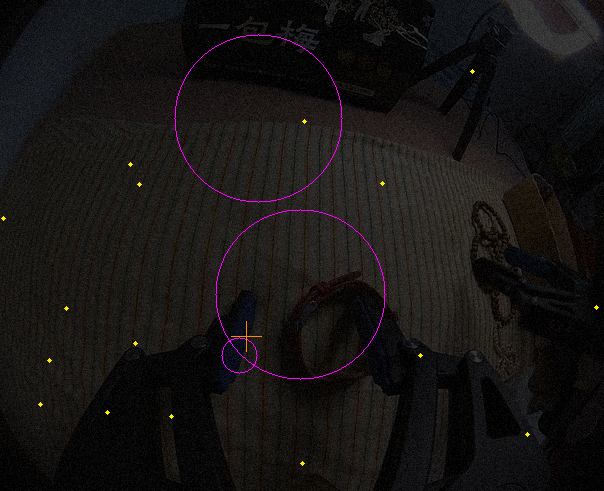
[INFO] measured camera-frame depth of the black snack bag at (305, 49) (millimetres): 159
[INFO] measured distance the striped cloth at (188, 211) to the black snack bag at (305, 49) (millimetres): 173
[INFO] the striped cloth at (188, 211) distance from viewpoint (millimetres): 126
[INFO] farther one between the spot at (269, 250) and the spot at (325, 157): spot at (325, 157)
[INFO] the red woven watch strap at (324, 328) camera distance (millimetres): 122
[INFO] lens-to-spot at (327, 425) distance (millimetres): 100
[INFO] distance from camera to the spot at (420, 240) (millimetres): 162
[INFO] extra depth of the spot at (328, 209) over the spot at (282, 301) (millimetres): 29
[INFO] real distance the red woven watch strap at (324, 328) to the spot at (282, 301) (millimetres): 28
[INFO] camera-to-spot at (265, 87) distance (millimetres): 191
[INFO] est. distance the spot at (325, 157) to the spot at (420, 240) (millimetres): 95
